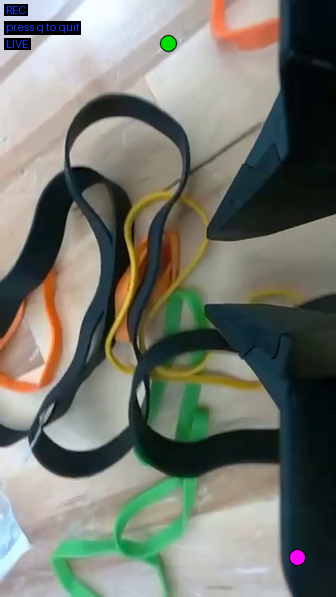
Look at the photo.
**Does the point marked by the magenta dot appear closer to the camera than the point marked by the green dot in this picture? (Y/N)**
Y

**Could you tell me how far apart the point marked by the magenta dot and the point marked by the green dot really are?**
roughly 158 mm

